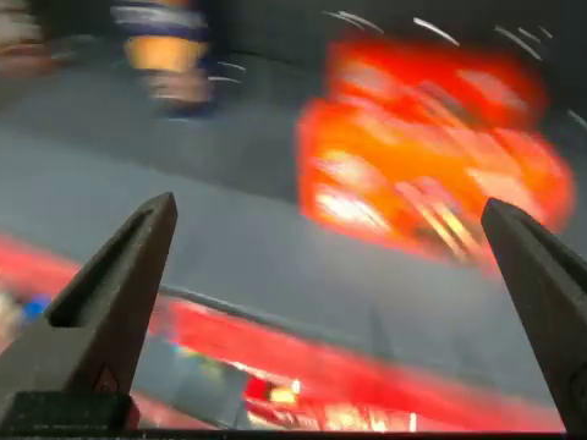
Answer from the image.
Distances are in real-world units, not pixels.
need distance point (384, 205) to point (378, 86) Answer: 136mm.
Would you say point (38, 197) sits under 300mm away from the camera? Answer: No.
Estimate how far from the lens point (100, 312) is. Answer: 81mm.
Roughly how far is point (95, 203) from point (350, 252) in the actual scene? Answer: 245mm.
Tell me how far it is between point (100, 312) and point (103, 323). Answer: 3mm.
